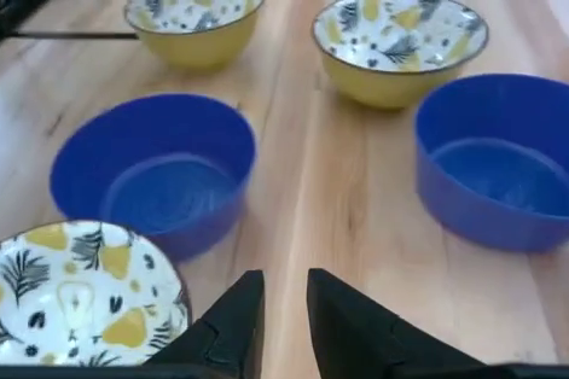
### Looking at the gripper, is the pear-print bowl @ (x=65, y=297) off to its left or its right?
It's left for the pear-print bowl @ (x=65, y=297).

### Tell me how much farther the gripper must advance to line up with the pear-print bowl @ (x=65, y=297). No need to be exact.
Around 7cm forward.

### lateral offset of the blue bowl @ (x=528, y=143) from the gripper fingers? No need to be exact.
Just about 18cm to the right.

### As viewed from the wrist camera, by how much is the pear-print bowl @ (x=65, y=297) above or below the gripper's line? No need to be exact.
A correction of 4cm down.

